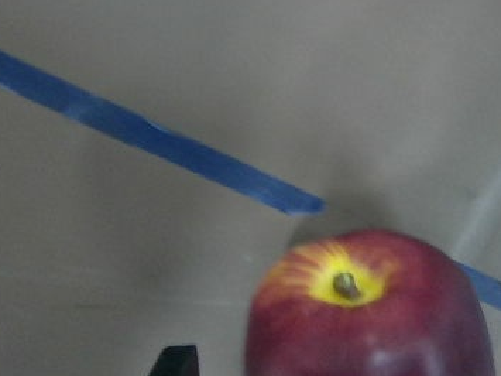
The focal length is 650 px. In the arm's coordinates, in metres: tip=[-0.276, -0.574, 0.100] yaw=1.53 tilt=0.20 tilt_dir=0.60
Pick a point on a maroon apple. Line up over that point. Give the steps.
Maroon apple: pixel (378, 341)
Where the gripper would land: (346, 205)
Error right in the image ~ 0.003 m
Error up in the image ~ -0.019 m
Image right, in the arm's axes = (cos(yaw), sin(yaw)) = (cos(1.53), sin(1.53)) = (0.041, 0.999)
Image up, in the arm's axes = (-sin(yaw), cos(yaw)) = (-0.999, 0.041)
Move = error right * image right + error up * image up = 0.003 * (0.041, 0.999) + (-0.019) * (-0.999, 0.041) = (0.019, 0.002) m
New position = tip + move = (-0.276, -0.574) + (0.019, 0.002) = (-0.257, -0.572) m
Length of the move = sqrt(0.019**2 + 0.002**2) = 0.019 m
Lined up already (within 0.02 m)? 0.019 < 0.02, so yes
